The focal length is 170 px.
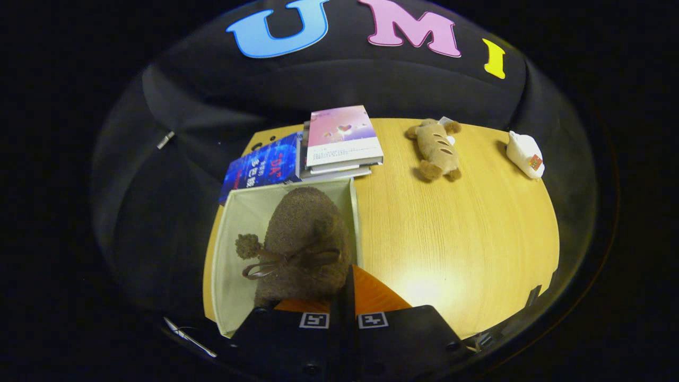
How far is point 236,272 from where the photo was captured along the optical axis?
8.17 inches

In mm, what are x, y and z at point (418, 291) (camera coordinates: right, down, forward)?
(144, 207, 270)

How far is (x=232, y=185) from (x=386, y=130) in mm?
506

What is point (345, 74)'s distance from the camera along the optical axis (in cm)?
43.3

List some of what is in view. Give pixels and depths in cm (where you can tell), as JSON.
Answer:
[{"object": "stacked books", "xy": [339, 140], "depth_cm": 36.7}, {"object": "wooden counter", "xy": [456, 239], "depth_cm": 31.0}, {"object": "open pale fabric storage box", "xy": [233, 254], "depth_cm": 21.4}, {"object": "shoe", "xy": [305, 239]}]

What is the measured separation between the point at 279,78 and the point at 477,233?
0.781 meters

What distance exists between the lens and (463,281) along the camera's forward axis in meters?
0.256

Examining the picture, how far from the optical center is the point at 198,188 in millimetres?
604

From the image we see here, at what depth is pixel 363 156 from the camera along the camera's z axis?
33.3cm

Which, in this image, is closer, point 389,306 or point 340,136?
point 389,306

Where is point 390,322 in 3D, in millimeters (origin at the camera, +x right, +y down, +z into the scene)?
(21, 65, 58)

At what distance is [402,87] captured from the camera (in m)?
0.466

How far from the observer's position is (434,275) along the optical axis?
0.920 ft

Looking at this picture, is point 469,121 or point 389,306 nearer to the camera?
point 389,306

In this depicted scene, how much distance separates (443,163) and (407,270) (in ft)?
0.936

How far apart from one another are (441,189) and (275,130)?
634 millimetres

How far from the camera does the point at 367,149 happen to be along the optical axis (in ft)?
1.123
